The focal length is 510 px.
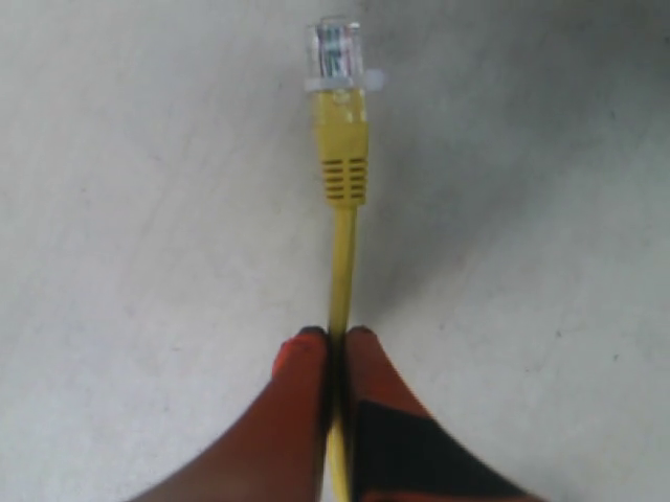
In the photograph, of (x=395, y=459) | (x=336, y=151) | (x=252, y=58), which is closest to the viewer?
(x=395, y=459)

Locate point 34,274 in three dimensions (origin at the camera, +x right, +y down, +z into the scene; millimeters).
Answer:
(-80, 12, 139)

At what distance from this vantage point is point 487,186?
142 mm

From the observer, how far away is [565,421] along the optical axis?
14.9 centimetres

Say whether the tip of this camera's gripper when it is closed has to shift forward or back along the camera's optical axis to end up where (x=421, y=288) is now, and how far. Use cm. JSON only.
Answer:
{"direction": "forward", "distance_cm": 2.4}

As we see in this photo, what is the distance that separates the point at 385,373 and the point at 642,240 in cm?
9.5

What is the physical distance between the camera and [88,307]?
5.52 inches

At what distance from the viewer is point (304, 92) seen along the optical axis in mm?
137

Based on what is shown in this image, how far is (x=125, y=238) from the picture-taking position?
139 millimetres

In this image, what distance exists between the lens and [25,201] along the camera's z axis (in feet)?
0.449

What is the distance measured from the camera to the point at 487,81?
0.455 feet

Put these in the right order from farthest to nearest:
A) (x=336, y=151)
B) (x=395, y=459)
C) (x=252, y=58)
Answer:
(x=252, y=58)
(x=336, y=151)
(x=395, y=459)

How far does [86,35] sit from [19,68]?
1.9 centimetres

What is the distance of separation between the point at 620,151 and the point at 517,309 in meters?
0.051

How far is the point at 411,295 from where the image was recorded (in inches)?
5.66

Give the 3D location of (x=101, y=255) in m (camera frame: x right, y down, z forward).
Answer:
(-0.062, 0.007, 0.139)

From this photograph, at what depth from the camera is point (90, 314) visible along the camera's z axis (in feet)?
0.461

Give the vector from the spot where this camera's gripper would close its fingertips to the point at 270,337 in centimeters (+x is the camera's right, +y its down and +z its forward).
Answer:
(-1.9, -0.1, 2.4)

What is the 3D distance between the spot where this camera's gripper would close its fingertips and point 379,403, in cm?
3.7

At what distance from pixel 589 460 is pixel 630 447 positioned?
0.49 inches

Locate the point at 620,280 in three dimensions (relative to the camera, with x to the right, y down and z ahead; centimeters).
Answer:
(8.0, 1.5, 14.6)

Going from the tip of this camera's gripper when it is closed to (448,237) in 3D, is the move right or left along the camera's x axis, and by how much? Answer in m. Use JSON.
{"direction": "right", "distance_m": 0.030}

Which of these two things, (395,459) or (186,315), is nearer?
(395,459)

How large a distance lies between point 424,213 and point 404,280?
19 millimetres

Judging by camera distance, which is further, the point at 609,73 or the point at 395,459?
the point at 609,73

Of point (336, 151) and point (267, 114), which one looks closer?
point (336, 151)
